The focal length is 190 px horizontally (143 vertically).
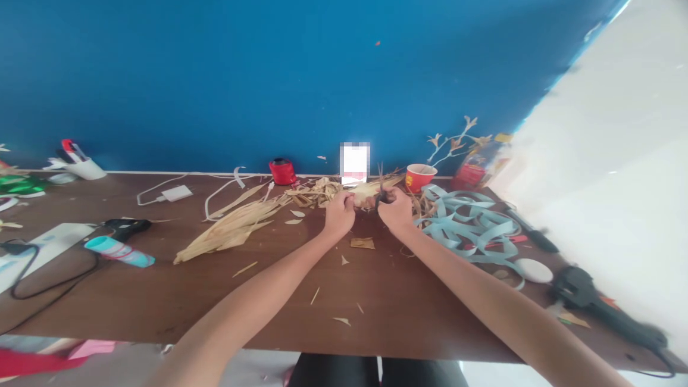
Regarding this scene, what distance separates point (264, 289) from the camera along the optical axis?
0.910 ft

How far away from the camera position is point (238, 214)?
40.9 cm

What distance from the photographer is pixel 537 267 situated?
0.332m

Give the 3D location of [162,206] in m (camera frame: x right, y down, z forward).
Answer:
(-0.466, 0.043, 0.470)

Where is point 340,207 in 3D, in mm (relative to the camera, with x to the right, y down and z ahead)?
(-8, 37, 384)

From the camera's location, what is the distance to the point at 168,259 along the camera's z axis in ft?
1.175

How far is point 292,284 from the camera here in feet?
0.985

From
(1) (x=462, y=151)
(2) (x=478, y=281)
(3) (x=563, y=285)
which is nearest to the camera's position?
(2) (x=478, y=281)

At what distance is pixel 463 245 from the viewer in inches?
14.88

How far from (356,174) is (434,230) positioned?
0.259 meters

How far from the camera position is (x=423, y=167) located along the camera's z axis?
0.505 m

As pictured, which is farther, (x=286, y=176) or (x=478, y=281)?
(x=286, y=176)

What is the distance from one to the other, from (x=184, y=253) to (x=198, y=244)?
29mm

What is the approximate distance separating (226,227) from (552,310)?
58.3 cm

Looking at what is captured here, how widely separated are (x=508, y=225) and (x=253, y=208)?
21.59 inches

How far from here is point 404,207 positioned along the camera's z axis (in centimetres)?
36.7

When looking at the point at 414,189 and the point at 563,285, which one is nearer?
the point at 563,285

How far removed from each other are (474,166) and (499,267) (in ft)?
0.958

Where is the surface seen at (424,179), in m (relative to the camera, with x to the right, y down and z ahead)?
(0.211, -0.050, 0.491)

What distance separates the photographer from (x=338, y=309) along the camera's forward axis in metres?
0.288

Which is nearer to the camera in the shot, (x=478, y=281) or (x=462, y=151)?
(x=478, y=281)

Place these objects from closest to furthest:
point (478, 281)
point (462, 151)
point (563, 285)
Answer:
point (478, 281)
point (563, 285)
point (462, 151)

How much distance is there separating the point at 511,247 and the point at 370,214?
0.281 m
